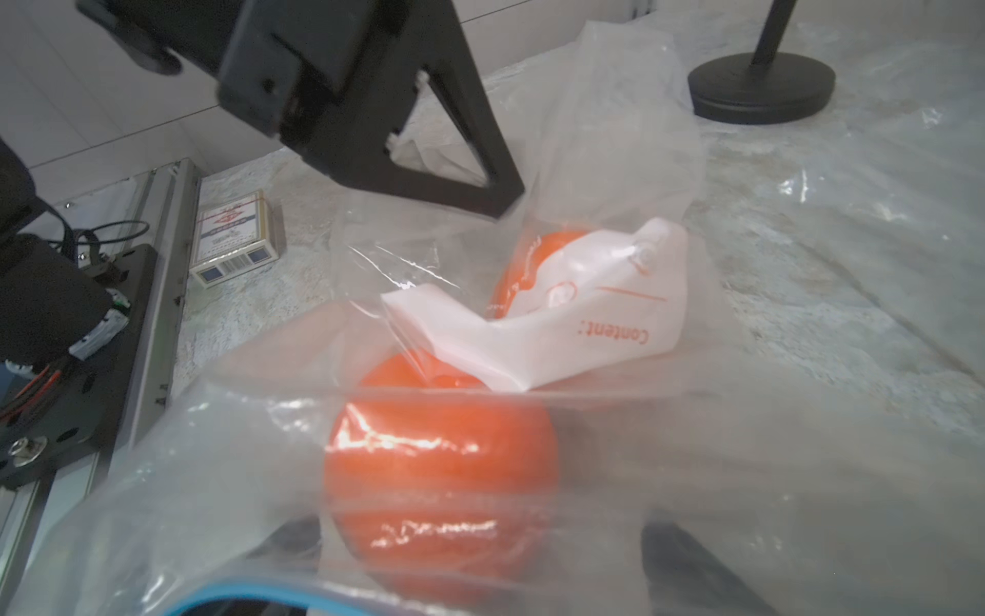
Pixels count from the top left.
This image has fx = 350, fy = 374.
(1) I need to line up with the white label located at [231, 223]. How far sideways in cm? Digits only. Use signs: + is right.
Solution: -22.5
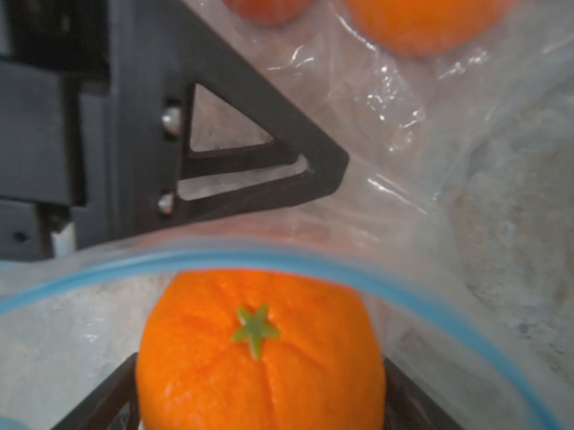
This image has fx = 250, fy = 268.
(2) I need to line up with the orange located at [279, 366]. How far sideways in cm? Digits only. Positive means right.
Solution: 0.5
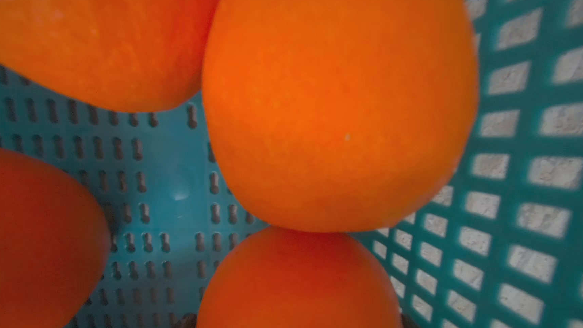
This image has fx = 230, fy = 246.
(3) I need to line up with the fruit located at [43, 227]. How far sideways in cm? Digits only. Use signs: + is right.
Solution: -8.9
